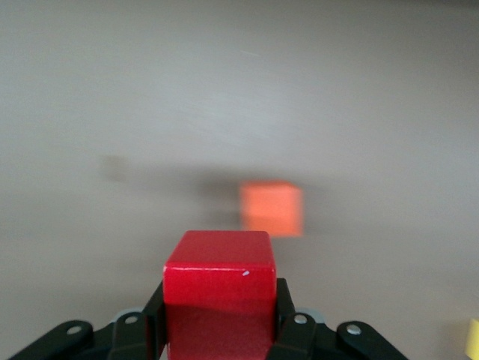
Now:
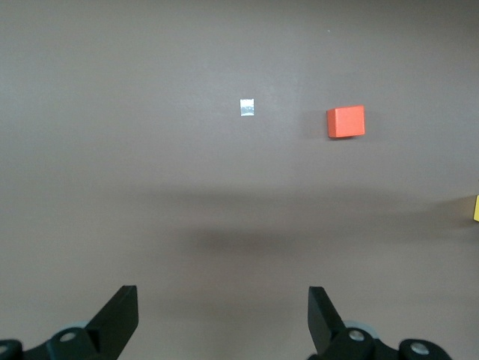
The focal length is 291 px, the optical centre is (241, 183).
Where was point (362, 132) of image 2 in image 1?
[295, 233]
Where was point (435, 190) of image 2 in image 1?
[412, 312]
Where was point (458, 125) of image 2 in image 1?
[449, 218]
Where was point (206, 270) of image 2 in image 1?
out of view
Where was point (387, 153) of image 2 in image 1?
[340, 255]
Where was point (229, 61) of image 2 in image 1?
[86, 99]
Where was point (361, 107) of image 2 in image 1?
[294, 193]
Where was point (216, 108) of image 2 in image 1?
[65, 173]
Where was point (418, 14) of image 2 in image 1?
[393, 44]
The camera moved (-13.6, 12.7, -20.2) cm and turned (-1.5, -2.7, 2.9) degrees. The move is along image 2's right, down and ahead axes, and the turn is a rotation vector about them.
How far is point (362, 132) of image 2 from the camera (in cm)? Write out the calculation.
Same point in image 1: (295, 233)
Lens distortion: small
With the camera's turn undone = (295, 233) rotated by (1.5, 2.7, -2.9) degrees = (311, 223)
Parallax in y = 223 - 132 = 91 px
Pixels from centre = 223 - 183 = 40 px
Depth = (focal length * move down - pixels from centre * move ahead) / parallax = (291 * 12.7 - 40 * (-20.2)) / 91 = (3695.7 - (-808)) / 91 = 4503.7 / 91 = 49.5 cm
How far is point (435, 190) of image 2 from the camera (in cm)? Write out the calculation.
Same point in image 1: (412, 312)
Lens distortion: small
With the camera's turn undone = (412, 312) rotated by (1.5, 2.7, -2.9) degrees = (435, 297)
Parallax in y = 297 - 190 = 107 px
Pixels from centre = 297 - 183 = 114 px
Depth = (focal length * move down - pixels from centre * move ahead) / parallax = (291 * 12.7 - 114 * (-20.2)) / 107 = (3695.7 - (-2302.8)) / 107 = 5998.5 / 107 = 56.1 cm
